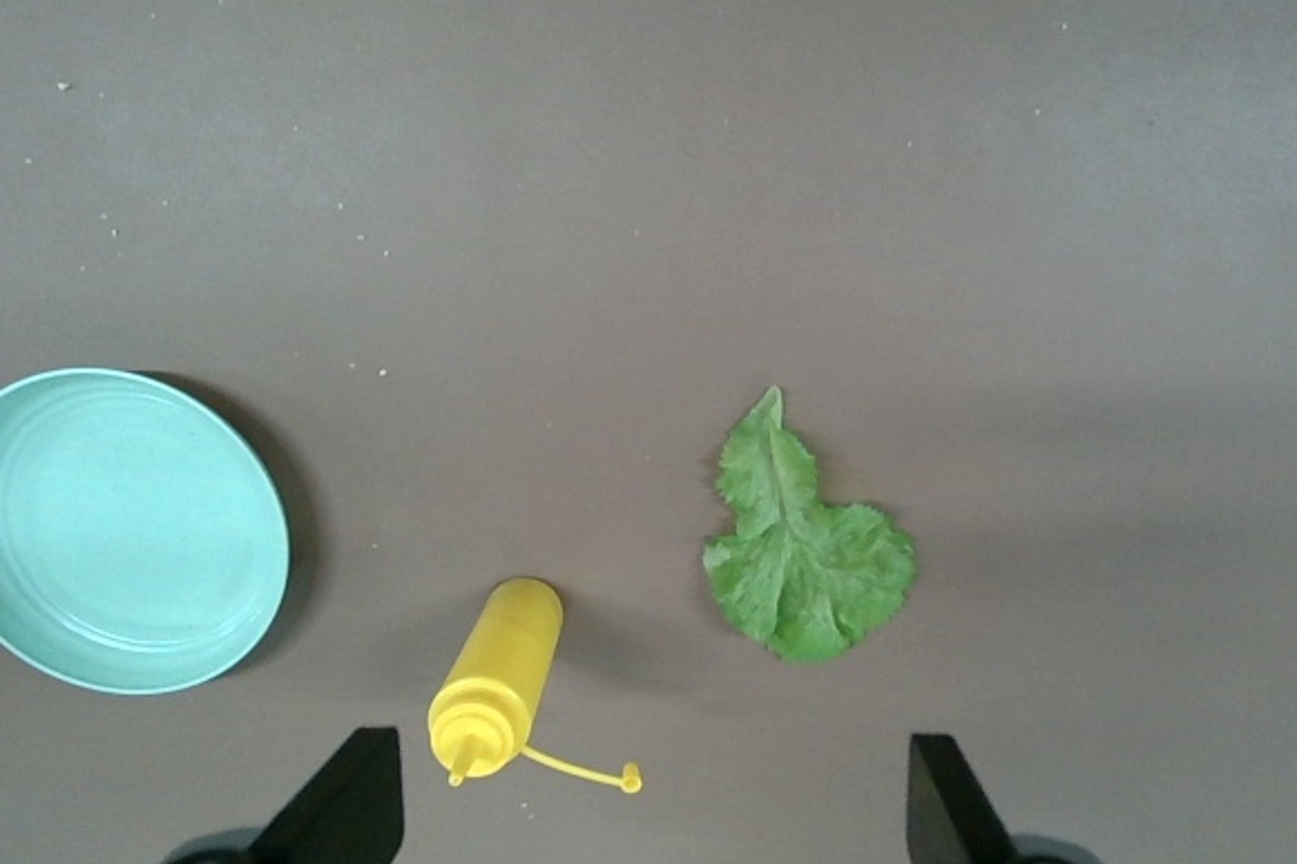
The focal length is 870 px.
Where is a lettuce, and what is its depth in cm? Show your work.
Location: (800, 557)
Opposite edges: (719, 465), (868, 634)
Span in pixels = √((868 − 719)² + (634 − 465)²) = 225 px
Real span ≈ 14.3 cm
Depth = focal length × real span / span in pixels = 870 × 14.3 / 225 = 55.3 cm
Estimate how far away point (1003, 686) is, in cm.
55.9
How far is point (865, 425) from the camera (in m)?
0.519
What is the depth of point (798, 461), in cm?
50.8
